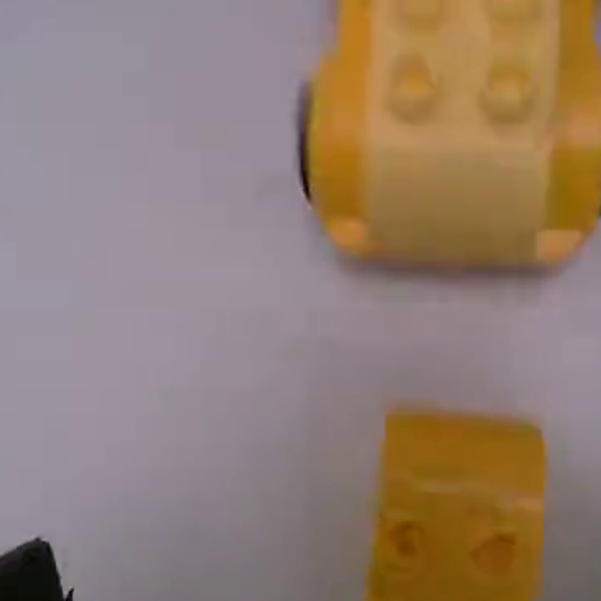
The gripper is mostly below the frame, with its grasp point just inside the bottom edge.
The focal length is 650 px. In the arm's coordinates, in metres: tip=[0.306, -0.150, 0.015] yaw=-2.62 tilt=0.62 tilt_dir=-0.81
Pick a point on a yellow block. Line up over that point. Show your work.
Yellow block: at (453, 572)
Where the gripper would land: (398, 545)
Offset right in the picture ≈ 0.010 m
Offset up in the picture ≈ -0.005 m
Picture right, in the arm's axes = (cos(yaw), sin(yaw)) = (cos(-2.62), sin(-2.62)) = (-0.867, -0.498)
Picture up, in the arm's axes = (-sin(yaw), cos(yaw)) = (0.498, -0.867)
Move = offset right × picture right + offset up × picture up = 0.010 × (-0.867, -0.498) + (-0.005) × (0.498, -0.867) = (-0.011, -0.001) m
Target = tip + move = (0.306, -0.150) + (-0.011, -0.001) = (0.295, -0.151) m
Distance to move = √((-0.011)² + (-0.001)²) = 0.011 m
Already lined up (within 0.02 m)? 0.011 < 0.02, so yes
